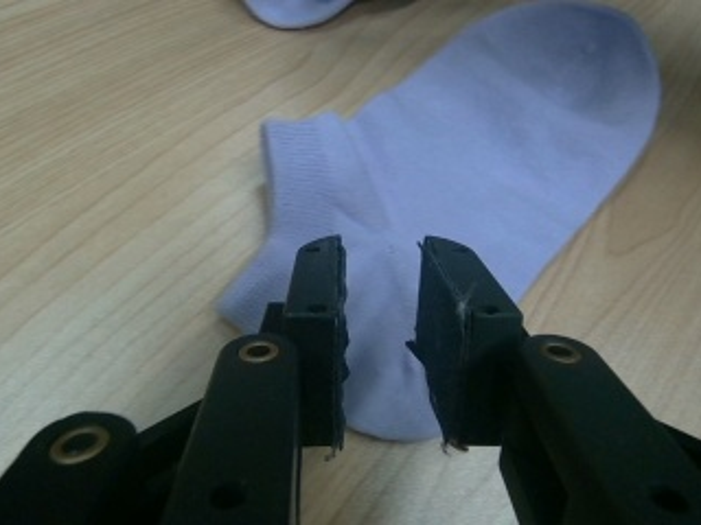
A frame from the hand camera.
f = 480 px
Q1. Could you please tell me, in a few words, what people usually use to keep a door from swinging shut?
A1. A doorstop

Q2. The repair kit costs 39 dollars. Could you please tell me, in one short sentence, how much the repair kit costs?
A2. The repair kit costs 39 dollars.

Q3. distance camera the sock at x=485, y=141
Roughly is fine.
A3. around 17 cm

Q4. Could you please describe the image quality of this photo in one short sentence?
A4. The photo is rather dim and slightly soft, with little fine detail.

Q5. How far is the sock at x=485, y=141 away from the spot at pixel x=55, y=101? Roughly is fine.
A5. around 15 cm

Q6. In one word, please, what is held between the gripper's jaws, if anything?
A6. Nothing

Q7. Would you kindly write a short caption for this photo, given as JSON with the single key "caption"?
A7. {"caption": "A pale lilac ankle sock lying on a wood-grain surface beneath an open black gripper"}

Q8. What's the depth of the spot at pixel x=331, y=370 in this frame? Roughly is fine.
A8. around 7 cm

